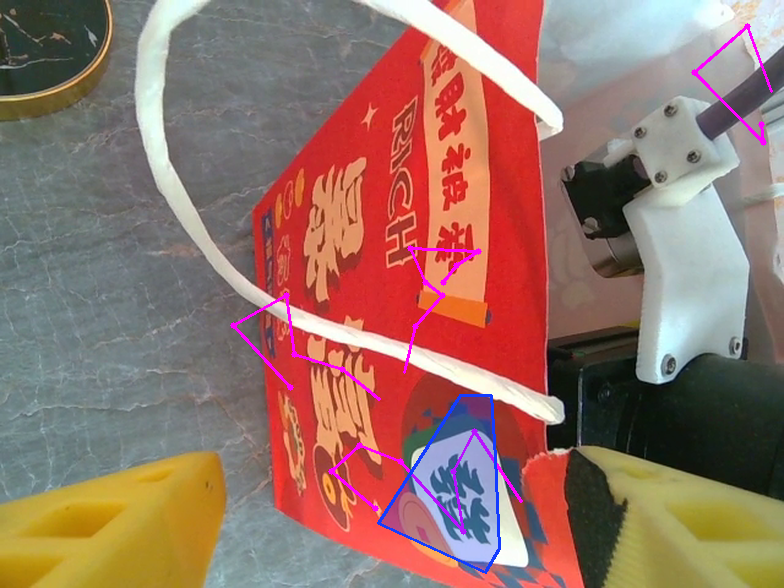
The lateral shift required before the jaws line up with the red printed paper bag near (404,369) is 0.004 meters to the right.
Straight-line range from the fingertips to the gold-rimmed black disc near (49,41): 0.359 meters.
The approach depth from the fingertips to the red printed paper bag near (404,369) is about 0.058 meters.
